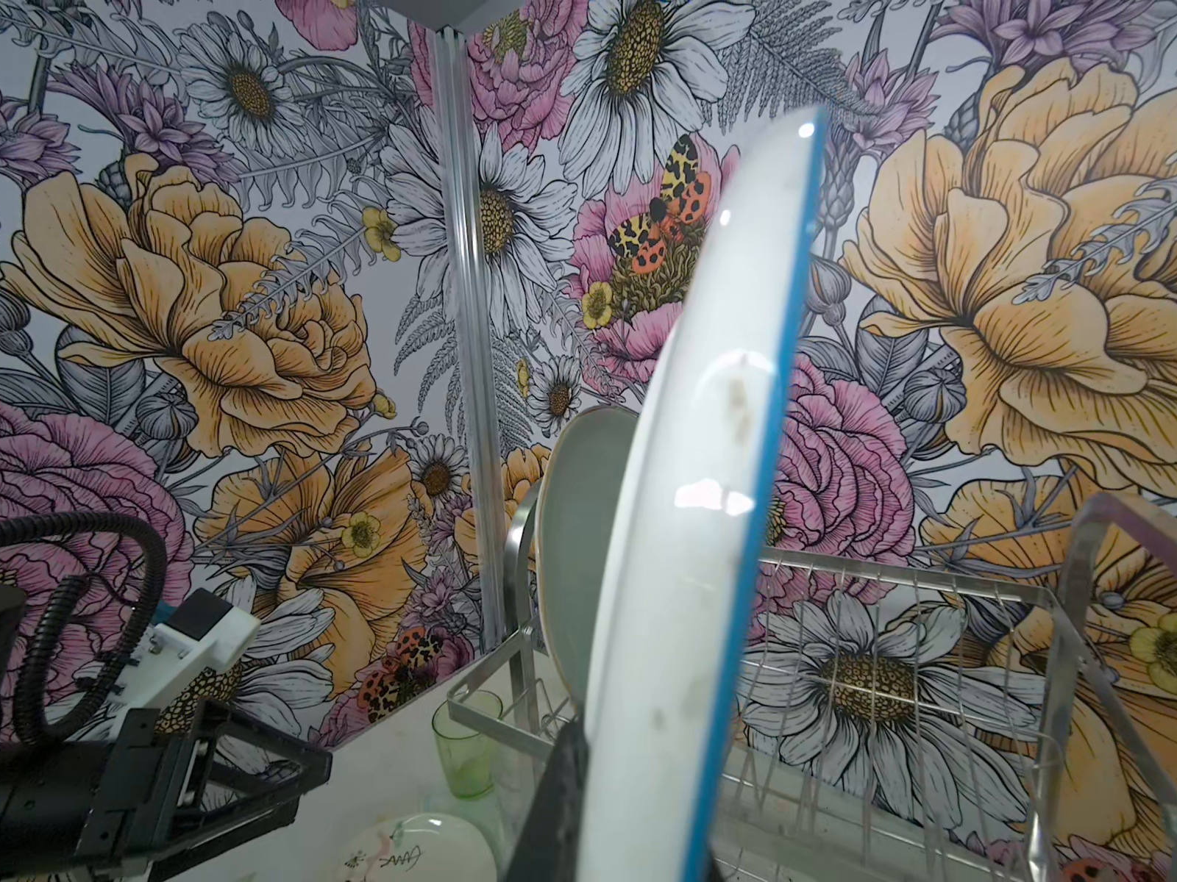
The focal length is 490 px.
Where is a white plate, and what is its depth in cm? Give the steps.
Pixel: (421, 847)
Endpoints: (348, 847), (489, 847)
Size in pixels = 489 - 348 = 141 px
Real size ≈ 14.7 cm
Distance from the camera = focal length · real size / size in pixels = 490 · 14.7 / 141 = 51.1 cm
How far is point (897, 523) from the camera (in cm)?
52.0
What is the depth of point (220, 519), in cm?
60.5
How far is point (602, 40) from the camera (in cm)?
63.0
